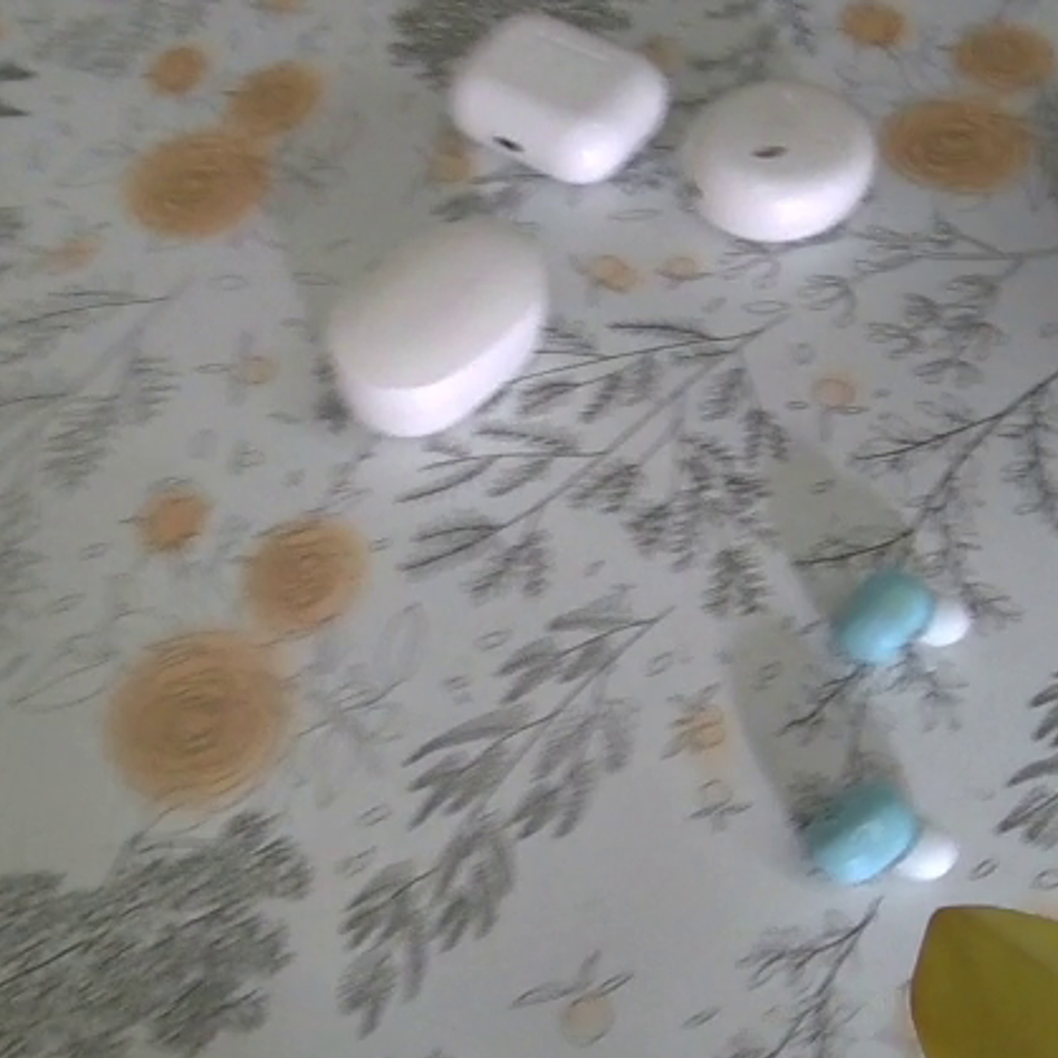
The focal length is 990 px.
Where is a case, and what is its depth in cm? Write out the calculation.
Pixel: (559, 97)
Endpoints: (464, 57), (647, 139)
Apparent span = sqrt((647 - 464)^2 + (139 - 57)^2) = 201 px
Actual span ≈ 5.8 cm
Depth = focal length * actual span / apparent span = 990 * 5.8 / 201 = 28.6 cm
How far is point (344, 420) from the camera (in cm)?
25.5
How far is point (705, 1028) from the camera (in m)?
0.186
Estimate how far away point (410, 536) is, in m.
0.239
